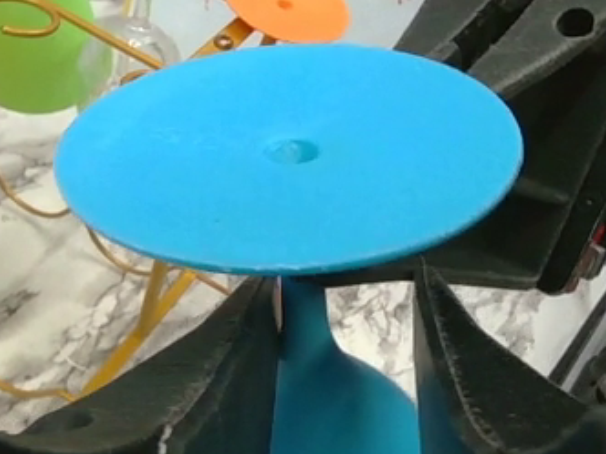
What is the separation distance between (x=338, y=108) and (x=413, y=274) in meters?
0.042

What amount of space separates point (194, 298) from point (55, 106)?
233mm

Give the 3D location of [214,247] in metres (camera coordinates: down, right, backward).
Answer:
(0.003, -0.012, -0.101)

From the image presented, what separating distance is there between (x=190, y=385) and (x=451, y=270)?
0.282 ft

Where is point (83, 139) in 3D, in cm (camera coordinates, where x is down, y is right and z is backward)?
(-1.5, -3.6, -12.4)

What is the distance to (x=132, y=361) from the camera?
606 millimetres

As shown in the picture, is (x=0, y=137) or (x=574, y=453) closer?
(x=574, y=453)

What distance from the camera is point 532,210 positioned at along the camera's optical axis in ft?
0.570

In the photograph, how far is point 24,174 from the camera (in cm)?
70.0

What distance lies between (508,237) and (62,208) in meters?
0.580

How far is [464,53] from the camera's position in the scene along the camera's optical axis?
15.7cm

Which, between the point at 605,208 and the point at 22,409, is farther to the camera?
the point at 22,409

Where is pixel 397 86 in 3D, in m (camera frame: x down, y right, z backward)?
(-0.026, 0.018, -0.131)

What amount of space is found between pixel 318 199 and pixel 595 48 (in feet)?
0.309

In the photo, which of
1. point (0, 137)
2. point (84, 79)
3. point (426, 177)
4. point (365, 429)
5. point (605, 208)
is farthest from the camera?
point (0, 137)

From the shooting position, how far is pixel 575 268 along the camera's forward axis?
0.576ft

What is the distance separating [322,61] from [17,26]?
379 millimetres

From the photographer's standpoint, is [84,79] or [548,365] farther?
[548,365]

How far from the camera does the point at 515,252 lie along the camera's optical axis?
0.175 meters

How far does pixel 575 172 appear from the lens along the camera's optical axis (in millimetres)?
168

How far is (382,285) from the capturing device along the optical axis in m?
0.746

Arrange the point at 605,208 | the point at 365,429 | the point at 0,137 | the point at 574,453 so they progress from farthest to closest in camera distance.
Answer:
the point at 0,137
the point at 605,208
the point at 365,429
the point at 574,453

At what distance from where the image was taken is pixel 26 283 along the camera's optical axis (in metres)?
0.629
